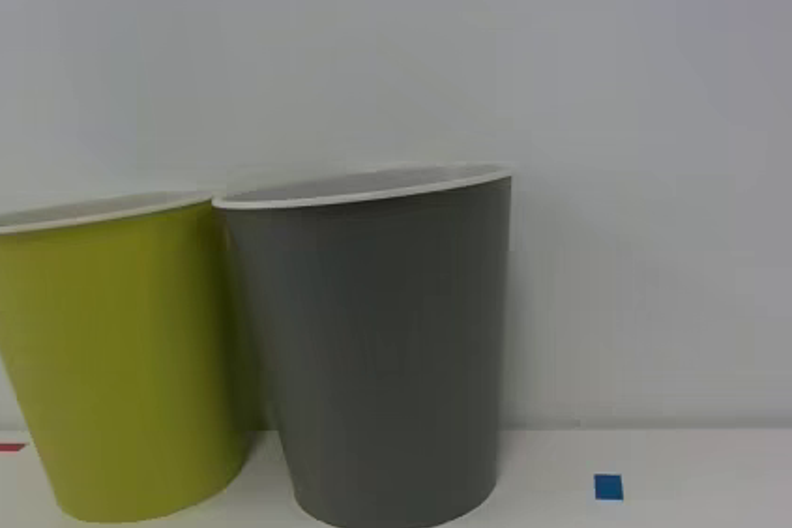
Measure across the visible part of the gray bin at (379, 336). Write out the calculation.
True size: about 16.1 cm
Edges: (263, 365), (501, 338)
Size in pixels = sqrt((501 - 263)^2 + (365 - 338)^2) = 240 px
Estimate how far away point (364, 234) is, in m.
0.42
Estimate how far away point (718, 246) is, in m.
0.56
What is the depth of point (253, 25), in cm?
56.5
